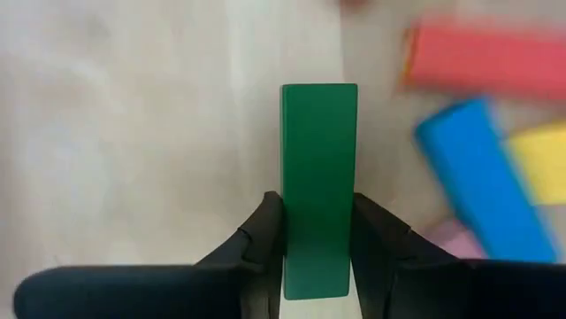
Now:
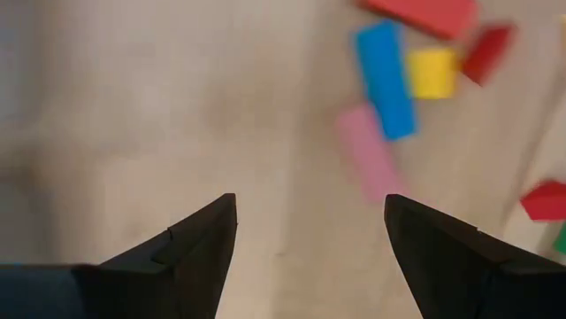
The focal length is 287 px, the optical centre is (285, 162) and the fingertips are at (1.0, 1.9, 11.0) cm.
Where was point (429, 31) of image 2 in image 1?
[535, 100]
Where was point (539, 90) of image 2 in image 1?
out of view
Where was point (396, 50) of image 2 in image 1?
[493, 135]
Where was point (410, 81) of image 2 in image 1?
[526, 181]
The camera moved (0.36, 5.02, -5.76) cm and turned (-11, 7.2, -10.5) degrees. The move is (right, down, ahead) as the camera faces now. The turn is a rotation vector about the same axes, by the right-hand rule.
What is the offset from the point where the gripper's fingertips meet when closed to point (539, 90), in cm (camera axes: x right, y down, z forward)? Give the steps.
Same point in image 1: out of view, so can't triangulate
Estimated depth: about 21.2 cm
Right of the camera: about 19.0 cm
Down from the camera: about -5.3 cm
From the fingertips = (right, down, depth) - fingertips = (19.0, -5.3, 21.2) - (1.0, 1.9, 11.0) = (18.0, -7.2, 10.2) cm
Would the fingertips close on that exact spot? no
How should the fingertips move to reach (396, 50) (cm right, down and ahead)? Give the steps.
Same point in image 1: (493, 135)
Lens distortion: small
Without the rotation = (493, 135) rotated by (11, -7.2, 10.5) degrees = (453, 116)
Disparity in y = 116 - 50 = 66 px
Pixels from centre = 116 - 162 = -46 px
Depth = (focal length * move down - pixels from centre * move ahead) / disparity = (287 * 5.02 - (-46) * (-5.76)) / 66 = (1440.74 - 264.96) / 66 = 1175.78 / 66 = 17.8 cm
Right of the camera = (x - centre x) * depth / focal length = (396 - 285) * 17.8 / 287 = 6.9 cm
Down from the camera = (y - centre y) * depth / focal length = (50 - 162) * 17.8 / 287 = -6.9 cm
From the fingertips = (right, down, depth) - fingertips = (6.9, -6.9, 17.8) - (1.0, 1.9, 11.0) = (5.9, -8.8, 6.8) cm
Would the fingertips close on that exact spot? no
